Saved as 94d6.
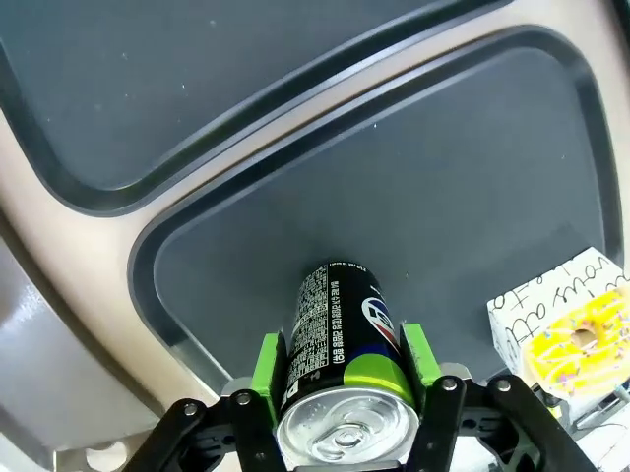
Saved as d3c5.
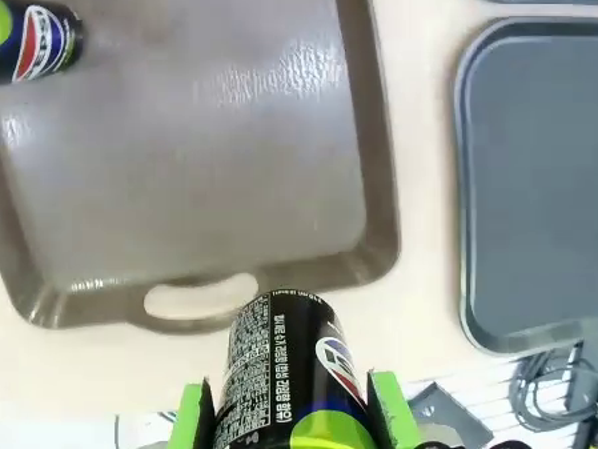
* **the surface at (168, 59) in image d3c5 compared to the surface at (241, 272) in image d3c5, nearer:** surface at (168, 59) in image d3c5
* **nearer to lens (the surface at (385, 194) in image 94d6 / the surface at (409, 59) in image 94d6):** surface at (409, 59) in image 94d6
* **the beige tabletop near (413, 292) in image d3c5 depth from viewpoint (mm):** 360
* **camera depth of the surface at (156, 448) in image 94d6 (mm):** 83
